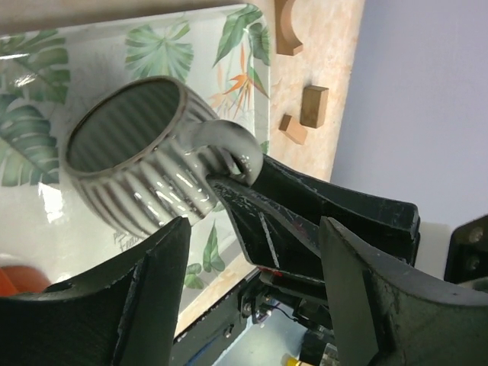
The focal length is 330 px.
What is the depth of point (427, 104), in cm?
65.2
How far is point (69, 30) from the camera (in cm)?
19.0
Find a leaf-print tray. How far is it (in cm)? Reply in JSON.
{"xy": [16, 84], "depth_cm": 18.9}
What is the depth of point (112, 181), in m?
0.174
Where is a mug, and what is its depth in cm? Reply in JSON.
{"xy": [128, 129], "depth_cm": 21.3}
